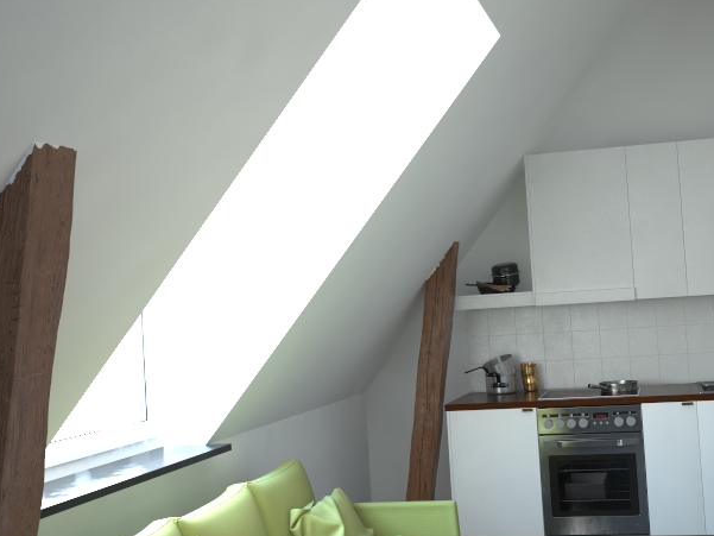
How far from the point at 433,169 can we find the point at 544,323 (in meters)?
2.22

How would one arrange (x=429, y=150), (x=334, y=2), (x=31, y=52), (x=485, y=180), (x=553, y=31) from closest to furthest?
1. (x=31, y=52)
2. (x=334, y=2)
3. (x=429, y=150)
4. (x=553, y=31)
5. (x=485, y=180)

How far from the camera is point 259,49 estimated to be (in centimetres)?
268

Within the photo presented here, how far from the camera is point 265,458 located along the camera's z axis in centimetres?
528

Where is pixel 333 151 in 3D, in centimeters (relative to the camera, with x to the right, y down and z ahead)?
(-10, -50, 450)

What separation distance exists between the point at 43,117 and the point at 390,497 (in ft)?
17.1

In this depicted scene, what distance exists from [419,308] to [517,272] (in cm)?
67

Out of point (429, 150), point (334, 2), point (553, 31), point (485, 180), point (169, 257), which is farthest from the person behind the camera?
point (485, 180)

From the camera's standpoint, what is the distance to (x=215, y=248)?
15.2 ft

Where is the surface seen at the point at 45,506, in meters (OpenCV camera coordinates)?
(-0.94, 0.73, 3.30)

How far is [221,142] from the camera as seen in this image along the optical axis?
285 cm

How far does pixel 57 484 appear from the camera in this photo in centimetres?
377

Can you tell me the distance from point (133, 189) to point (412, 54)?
2072 millimetres

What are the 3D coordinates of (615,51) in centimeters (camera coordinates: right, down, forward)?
(164, -138, 658)

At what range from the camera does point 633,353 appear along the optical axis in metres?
6.51

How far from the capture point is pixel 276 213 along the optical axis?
457 cm

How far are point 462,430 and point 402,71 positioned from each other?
244 cm

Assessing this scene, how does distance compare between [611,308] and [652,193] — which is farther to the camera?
[611,308]

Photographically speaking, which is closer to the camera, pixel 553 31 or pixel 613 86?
pixel 553 31

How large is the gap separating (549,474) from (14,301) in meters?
4.29

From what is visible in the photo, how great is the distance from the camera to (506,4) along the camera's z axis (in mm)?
4096

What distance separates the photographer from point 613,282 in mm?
6105

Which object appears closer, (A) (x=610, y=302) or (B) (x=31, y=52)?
(B) (x=31, y=52)
